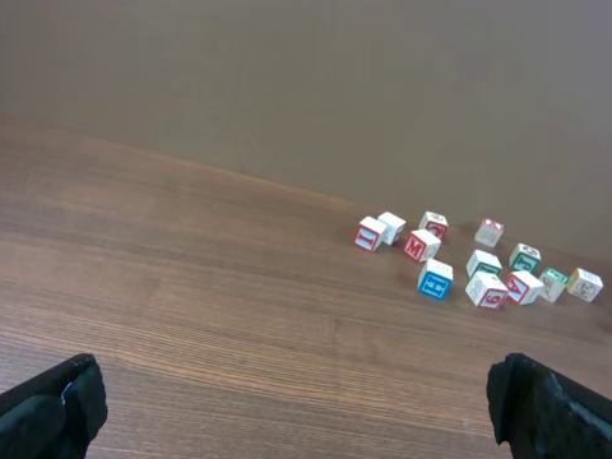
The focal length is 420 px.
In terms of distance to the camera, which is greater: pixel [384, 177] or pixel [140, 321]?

pixel [384, 177]

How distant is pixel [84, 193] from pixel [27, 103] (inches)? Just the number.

8.7

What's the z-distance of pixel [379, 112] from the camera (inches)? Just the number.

22.8

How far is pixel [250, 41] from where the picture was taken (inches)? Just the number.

20.9

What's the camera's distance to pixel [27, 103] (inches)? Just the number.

22.5

